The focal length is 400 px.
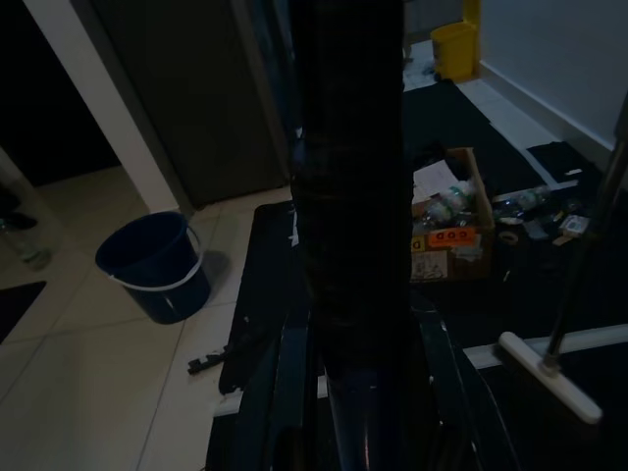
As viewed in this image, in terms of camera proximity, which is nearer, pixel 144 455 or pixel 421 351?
pixel 421 351

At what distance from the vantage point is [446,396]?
6.9 cm

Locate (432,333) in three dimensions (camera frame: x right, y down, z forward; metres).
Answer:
(0.023, 0.020, 0.081)

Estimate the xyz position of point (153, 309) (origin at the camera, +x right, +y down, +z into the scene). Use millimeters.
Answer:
(-501, 231, 1213)

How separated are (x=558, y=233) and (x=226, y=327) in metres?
1.030

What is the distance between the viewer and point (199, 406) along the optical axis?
99.8cm

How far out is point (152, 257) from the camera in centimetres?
110.1

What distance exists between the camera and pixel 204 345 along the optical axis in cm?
115.7

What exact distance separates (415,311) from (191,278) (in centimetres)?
121.5

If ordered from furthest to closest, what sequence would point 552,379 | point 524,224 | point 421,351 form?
point 524,224 > point 552,379 > point 421,351

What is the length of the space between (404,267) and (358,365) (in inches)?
0.97

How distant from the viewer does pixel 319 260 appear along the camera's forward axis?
77mm

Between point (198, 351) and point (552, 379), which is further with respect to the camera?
point (198, 351)

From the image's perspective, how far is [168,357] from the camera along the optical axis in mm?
1154

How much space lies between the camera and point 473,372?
2.92 inches

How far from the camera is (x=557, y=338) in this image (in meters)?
0.707

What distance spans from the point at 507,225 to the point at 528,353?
1.794 ft

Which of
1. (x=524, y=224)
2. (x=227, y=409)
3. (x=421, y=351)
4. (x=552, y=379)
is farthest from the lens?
(x=524, y=224)

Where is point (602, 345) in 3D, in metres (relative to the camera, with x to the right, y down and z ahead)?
(0.635, 0.249, 0.881)

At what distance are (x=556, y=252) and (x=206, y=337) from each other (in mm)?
1040

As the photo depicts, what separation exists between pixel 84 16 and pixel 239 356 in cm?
118.5

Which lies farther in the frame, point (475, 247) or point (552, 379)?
point (475, 247)

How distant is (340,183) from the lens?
0.223ft
